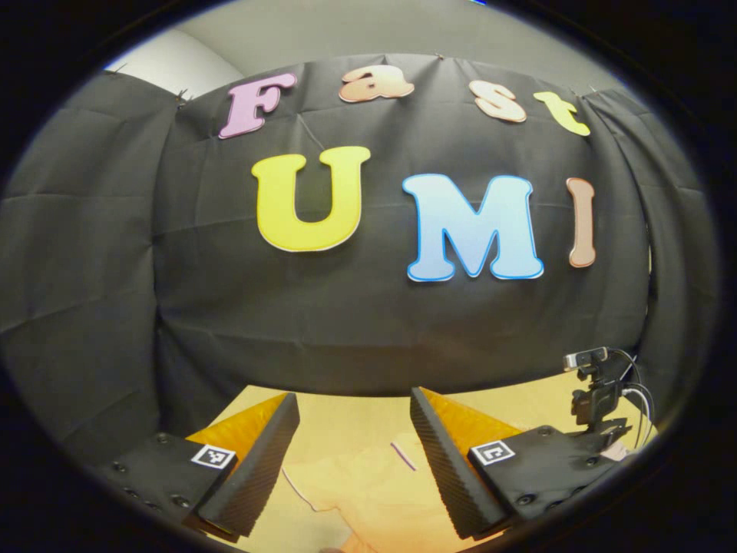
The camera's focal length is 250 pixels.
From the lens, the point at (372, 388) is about 687mm away.
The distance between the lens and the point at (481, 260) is 632mm.
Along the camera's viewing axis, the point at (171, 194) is 767mm out.
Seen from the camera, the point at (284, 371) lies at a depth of 708mm.
